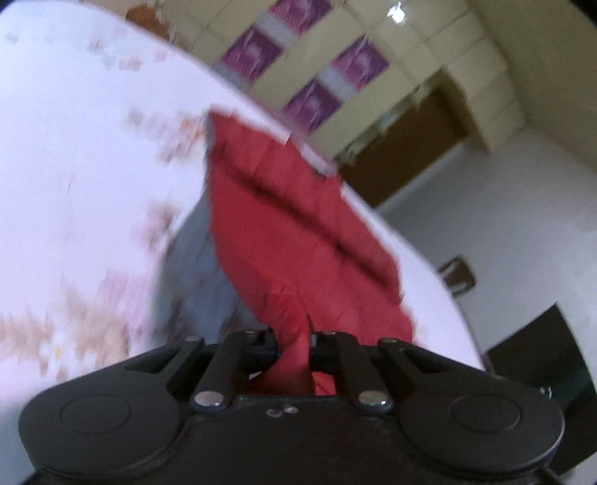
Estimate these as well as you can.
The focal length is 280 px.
How much distance lies between the spot at pixel column 457, row 197 and the spot at pixel column 61, row 211, point to point in metres?
~3.42m.

For this image, determine the depth of the spot at pixel column 465, row 44. (Unit: metres)
~1.71m.

distance camera the spot at pixel column 378, row 80
(Unit: metres)
~2.11m.

What's the depth of the spot at pixel column 118, row 252 in this frame in metres?
~0.16m.

